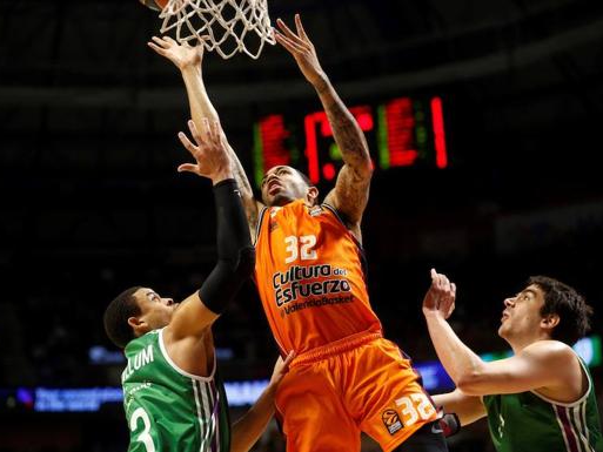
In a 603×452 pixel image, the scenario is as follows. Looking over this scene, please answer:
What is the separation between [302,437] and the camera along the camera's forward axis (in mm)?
4582

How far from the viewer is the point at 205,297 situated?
4166 millimetres

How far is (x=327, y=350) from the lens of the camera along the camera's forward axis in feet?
15.4

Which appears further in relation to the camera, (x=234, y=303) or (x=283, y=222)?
(x=234, y=303)

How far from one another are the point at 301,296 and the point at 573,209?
14971 millimetres

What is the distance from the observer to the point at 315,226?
4.89m

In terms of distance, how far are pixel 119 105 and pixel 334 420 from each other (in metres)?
13.4

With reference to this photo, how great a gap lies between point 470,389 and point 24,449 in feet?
53.2

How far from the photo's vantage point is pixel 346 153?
492 centimetres

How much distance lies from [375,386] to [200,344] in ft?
2.78

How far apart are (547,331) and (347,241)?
1062 millimetres

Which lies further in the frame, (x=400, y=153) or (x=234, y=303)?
(x=234, y=303)

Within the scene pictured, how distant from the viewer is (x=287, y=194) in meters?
5.22

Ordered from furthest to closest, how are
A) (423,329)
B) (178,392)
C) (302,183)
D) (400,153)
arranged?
(423,329) > (400,153) > (302,183) > (178,392)

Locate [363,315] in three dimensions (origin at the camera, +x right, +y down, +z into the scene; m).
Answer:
(0.30, 0.43, 4.74)

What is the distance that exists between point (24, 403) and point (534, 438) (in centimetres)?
1413

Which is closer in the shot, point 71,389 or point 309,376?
point 309,376

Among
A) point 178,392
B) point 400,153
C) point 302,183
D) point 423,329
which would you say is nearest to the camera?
point 178,392

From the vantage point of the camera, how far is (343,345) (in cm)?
469

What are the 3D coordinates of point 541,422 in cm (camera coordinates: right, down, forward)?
(109, 90, 448)

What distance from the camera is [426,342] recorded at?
1669 cm

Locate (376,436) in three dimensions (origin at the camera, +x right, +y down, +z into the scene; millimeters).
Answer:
(342, 958, 4477)

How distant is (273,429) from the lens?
17805 millimetres
